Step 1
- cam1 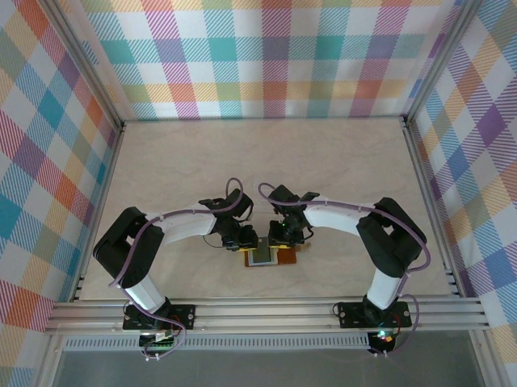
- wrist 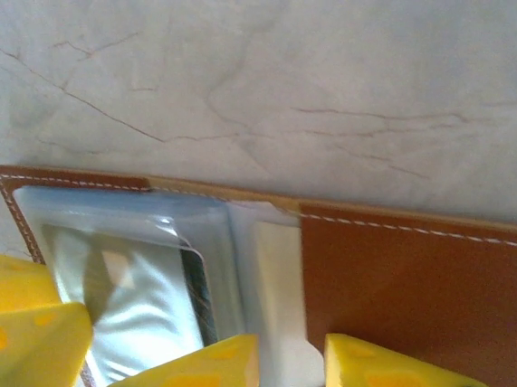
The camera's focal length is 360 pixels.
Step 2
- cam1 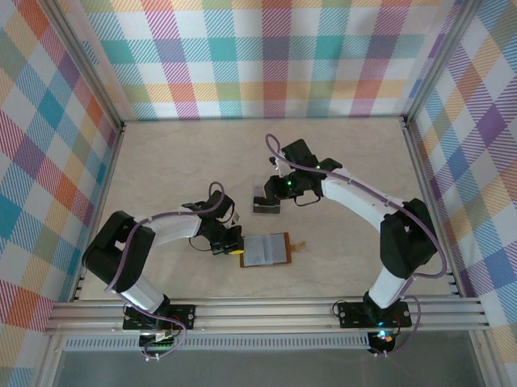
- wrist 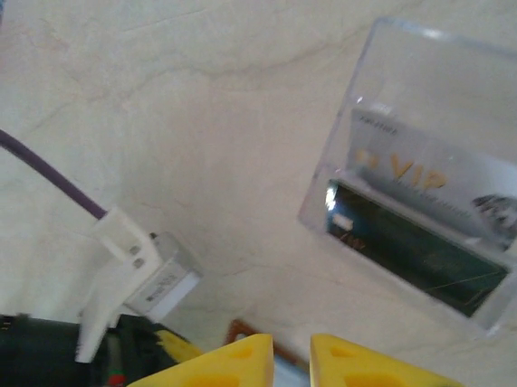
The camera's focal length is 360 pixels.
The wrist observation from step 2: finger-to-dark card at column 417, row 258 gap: 97 mm.
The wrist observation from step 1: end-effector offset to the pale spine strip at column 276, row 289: 4 mm left, 15 mm up and 7 mm forward.
